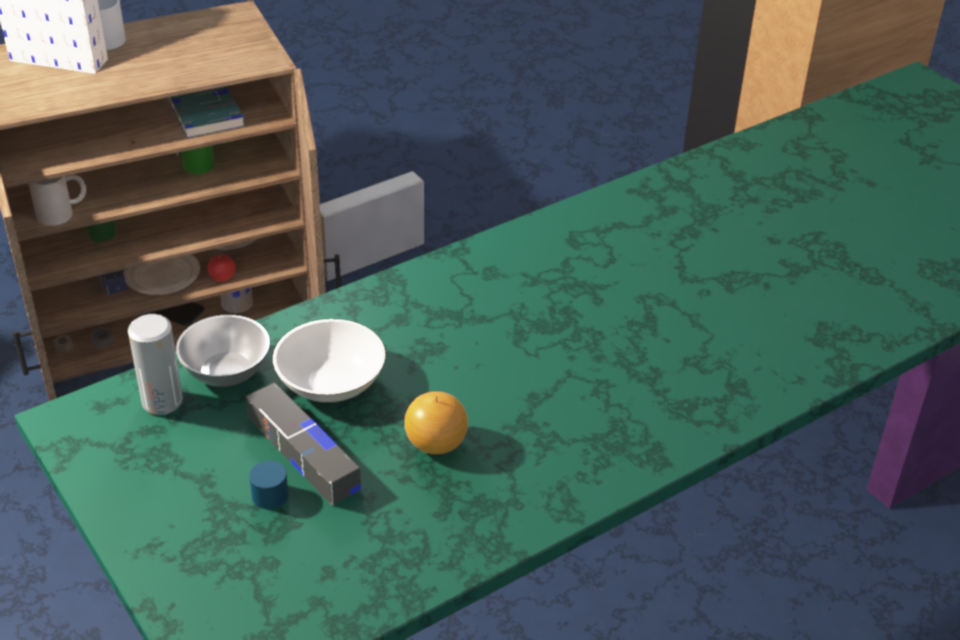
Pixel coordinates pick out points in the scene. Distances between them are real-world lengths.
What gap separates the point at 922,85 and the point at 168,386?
1.484 metres

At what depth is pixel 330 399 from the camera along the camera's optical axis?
5.863 ft

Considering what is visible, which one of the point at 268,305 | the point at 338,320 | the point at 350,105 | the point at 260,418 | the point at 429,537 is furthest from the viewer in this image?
the point at 350,105

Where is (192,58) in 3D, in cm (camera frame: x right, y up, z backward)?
(-60.0, 54.6, -287.9)

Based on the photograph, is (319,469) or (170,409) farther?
(170,409)

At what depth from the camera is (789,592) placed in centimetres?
269.3

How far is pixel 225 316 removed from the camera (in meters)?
1.884

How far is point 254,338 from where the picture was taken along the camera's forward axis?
1.882 meters

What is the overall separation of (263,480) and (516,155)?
2.298m

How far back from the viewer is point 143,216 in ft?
10.248

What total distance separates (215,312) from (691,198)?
4.798 feet

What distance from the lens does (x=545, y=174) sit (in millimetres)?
3772

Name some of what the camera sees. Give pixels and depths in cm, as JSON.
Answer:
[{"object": "cylinder", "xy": [269, 484], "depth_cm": 166.2}]

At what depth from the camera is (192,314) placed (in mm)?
3264

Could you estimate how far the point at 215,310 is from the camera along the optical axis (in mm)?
3290

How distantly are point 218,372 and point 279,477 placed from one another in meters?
0.251

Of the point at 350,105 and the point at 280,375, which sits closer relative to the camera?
the point at 280,375

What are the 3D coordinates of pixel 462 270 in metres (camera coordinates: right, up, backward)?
(-0.026, 0.074, -2.049)
